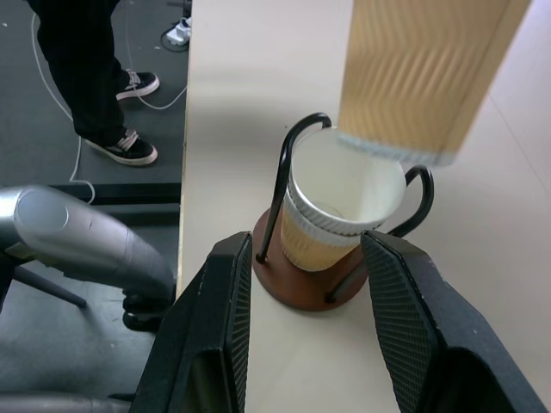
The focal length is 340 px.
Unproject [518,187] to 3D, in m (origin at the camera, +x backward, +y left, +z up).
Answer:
(-0.387, -0.285, 0.023)

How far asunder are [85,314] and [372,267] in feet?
3.678

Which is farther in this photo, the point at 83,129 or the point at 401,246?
the point at 83,129

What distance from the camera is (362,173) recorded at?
246 millimetres

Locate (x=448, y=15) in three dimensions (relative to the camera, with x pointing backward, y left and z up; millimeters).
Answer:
(-117, -62, 67)

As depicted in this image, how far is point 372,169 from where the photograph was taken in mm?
239

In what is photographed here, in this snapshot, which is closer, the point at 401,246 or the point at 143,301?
the point at 401,246

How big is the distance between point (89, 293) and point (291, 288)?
97.0 cm

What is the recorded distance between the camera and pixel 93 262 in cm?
46.6

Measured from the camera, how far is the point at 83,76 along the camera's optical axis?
39.52 inches

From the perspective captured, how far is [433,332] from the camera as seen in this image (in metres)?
0.061

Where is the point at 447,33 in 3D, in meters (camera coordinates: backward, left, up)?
(-0.120, -0.063, 0.062)

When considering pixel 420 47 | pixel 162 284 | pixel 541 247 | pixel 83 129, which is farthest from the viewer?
pixel 83 129

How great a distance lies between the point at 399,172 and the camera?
21.4cm

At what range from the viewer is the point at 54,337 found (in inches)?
37.76

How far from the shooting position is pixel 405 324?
0.070 m

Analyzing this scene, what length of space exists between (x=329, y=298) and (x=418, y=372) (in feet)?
0.674

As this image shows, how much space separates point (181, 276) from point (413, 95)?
0.727 ft

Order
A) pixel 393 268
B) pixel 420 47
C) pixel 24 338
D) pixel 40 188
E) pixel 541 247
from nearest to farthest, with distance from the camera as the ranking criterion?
1. pixel 393 268
2. pixel 420 47
3. pixel 541 247
4. pixel 40 188
5. pixel 24 338

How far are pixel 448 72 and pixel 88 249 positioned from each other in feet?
1.523

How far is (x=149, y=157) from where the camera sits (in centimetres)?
126.2

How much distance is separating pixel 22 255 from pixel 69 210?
0.074 meters

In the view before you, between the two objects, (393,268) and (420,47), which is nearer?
(393,268)
